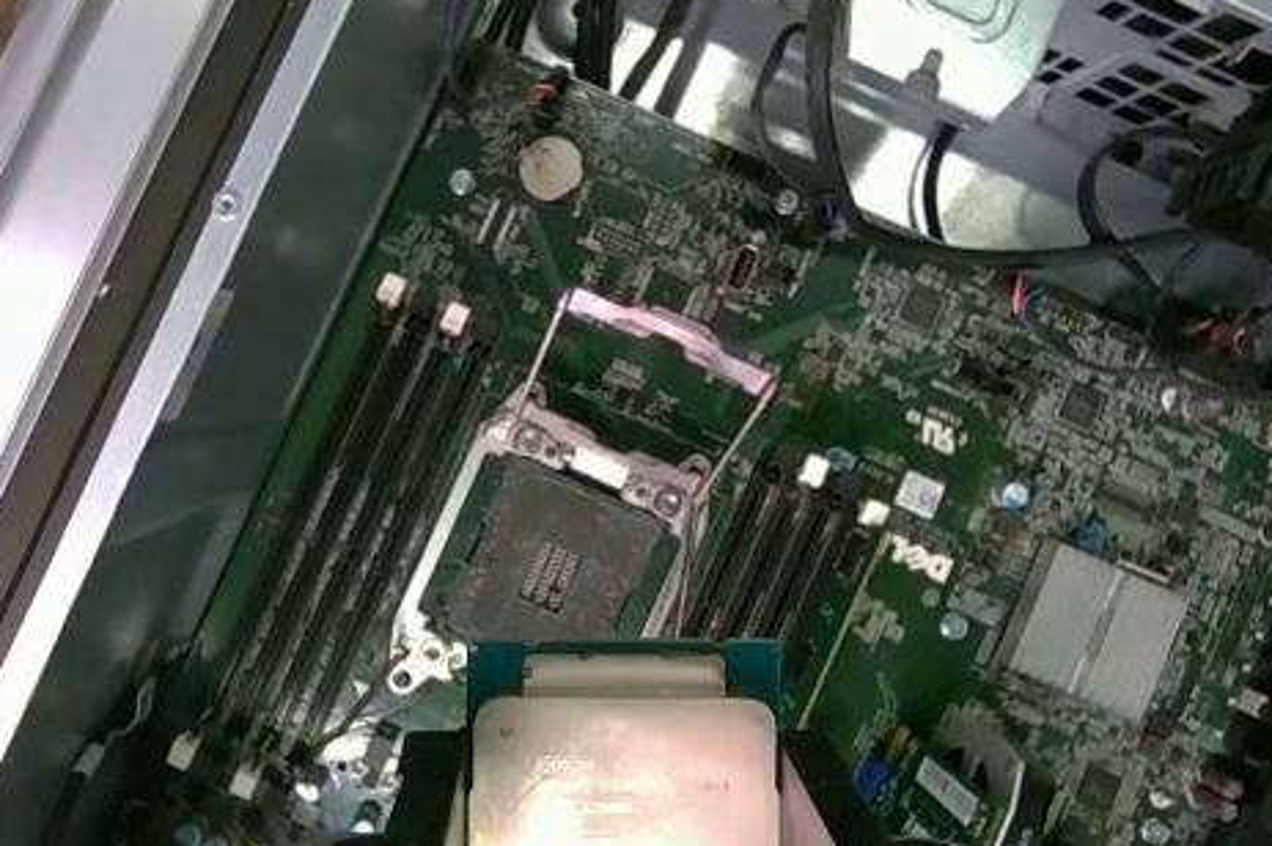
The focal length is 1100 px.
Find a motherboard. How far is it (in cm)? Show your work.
Position in the image: (625, 402)
Edge pixels: (296, 423), (1219, 820)
Size in pixels = sqrt((1219 - 296)**2 + (820 - 423)**2) = 1005 px
Physical size ~ 30.8 cm
Distance = focal length * physical size / size in pixels = 1100 * 30.8 / 1005 = 33.7 cm
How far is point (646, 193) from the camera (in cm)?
33.9
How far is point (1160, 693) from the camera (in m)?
0.333
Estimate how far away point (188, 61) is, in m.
0.361
